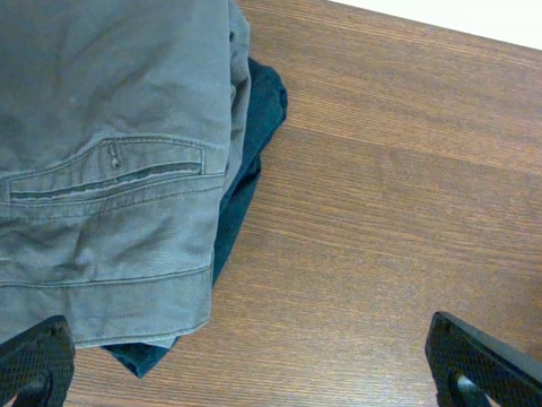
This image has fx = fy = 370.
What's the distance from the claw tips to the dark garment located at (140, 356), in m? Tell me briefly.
0.197 meters from the fingertips.

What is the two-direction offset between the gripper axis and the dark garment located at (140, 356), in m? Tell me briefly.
Shift 0.079 meters to the left and 0.139 meters down.

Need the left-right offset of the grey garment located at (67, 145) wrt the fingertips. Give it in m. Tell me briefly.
About 0.121 meters to the left, I think.

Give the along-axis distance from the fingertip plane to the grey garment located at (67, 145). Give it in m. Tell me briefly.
About 0.161 meters.

